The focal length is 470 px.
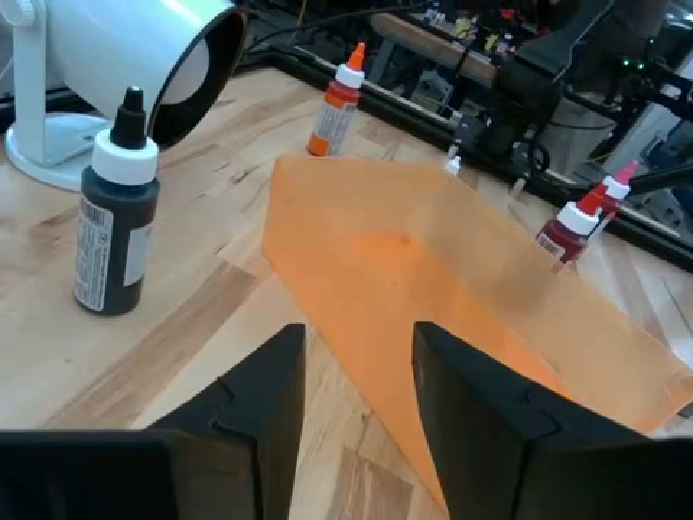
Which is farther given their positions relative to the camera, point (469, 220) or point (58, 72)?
point (469, 220)

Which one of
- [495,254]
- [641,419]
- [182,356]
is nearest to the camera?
[182,356]

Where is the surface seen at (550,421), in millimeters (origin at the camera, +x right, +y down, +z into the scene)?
(27, 21, 63)

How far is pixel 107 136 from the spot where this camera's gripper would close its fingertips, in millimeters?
163

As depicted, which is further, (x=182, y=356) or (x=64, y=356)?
(x=182, y=356)

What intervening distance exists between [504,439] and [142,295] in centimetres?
25.1

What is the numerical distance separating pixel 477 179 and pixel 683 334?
306 mm

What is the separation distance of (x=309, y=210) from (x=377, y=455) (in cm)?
14.7

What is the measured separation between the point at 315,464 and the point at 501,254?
0.791 ft

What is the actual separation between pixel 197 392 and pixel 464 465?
0.612 feet

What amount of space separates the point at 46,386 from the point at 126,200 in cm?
9.3

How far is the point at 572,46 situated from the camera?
63.8 centimetres

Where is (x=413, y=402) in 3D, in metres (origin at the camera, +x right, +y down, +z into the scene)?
(0.034, 0.072, 0.239)

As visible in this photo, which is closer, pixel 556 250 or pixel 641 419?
pixel 641 419

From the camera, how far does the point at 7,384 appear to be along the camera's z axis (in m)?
0.198

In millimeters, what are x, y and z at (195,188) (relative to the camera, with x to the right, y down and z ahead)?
(-126, -59, 383)

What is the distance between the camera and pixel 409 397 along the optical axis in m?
0.242

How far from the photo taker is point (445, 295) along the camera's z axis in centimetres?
39.8

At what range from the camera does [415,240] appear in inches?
17.87

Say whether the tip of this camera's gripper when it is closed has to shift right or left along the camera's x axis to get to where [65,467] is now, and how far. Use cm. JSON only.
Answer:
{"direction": "left", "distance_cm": 2.5}

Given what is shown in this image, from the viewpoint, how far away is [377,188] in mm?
406

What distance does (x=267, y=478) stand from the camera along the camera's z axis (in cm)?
6.6

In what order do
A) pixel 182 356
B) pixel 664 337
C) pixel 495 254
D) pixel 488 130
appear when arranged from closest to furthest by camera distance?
pixel 182 356
pixel 495 254
pixel 664 337
pixel 488 130

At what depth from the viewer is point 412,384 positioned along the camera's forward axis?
23.6cm

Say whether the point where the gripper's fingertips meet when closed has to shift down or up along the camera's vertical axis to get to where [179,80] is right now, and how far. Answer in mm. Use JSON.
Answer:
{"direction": "up", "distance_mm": 135}

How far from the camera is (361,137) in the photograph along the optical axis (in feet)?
2.091

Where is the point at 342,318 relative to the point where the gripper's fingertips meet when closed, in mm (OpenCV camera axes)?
(-6, 14, 163)
